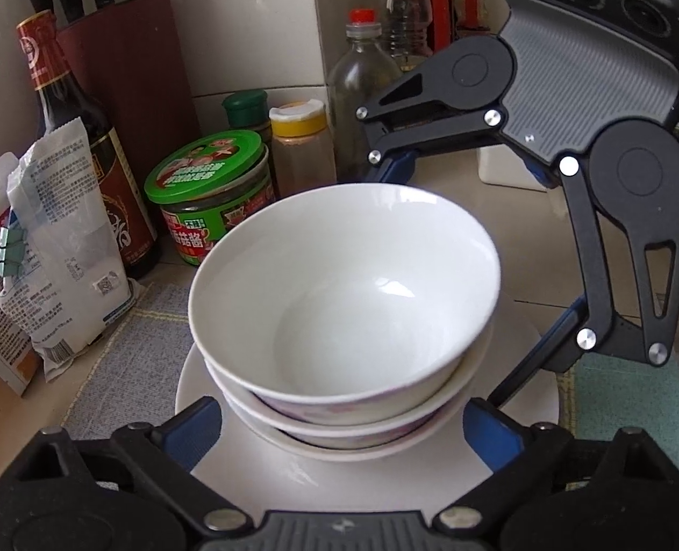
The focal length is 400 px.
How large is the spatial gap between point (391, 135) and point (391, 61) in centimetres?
17.4

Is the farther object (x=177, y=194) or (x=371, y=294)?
(x=177, y=194)

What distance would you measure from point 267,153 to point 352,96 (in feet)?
0.286

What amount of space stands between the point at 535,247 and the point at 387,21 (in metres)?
0.273

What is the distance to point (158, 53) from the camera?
292 millimetres

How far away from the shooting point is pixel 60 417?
0.220 meters

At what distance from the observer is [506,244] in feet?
1.020

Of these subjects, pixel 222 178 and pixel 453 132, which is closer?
pixel 453 132

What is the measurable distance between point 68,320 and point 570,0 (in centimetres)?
34.1

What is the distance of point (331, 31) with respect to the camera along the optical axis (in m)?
0.317

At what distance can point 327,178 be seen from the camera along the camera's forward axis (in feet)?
1.137

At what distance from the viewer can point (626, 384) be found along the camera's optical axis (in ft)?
0.651

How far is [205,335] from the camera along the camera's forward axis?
0.117m

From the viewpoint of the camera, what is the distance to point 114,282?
26.5 cm

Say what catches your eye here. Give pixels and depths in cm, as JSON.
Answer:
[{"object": "clipped bag", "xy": [63, 269], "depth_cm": 23.6}, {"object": "grey mat", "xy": [133, 349], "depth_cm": 26.0}, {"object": "top bowl", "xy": [348, 290], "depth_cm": 16.7}, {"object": "sauce bottle", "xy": [125, 206], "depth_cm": 28.5}, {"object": "green-lidded jar", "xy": [211, 188], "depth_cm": 26.9}, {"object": "plate", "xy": [348, 484], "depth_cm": 17.2}]

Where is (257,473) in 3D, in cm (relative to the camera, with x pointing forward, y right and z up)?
(18.1, -4.2, -9.9)

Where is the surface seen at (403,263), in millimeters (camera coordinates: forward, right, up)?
(162, 26, 5)

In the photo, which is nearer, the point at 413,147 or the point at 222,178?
the point at 413,147
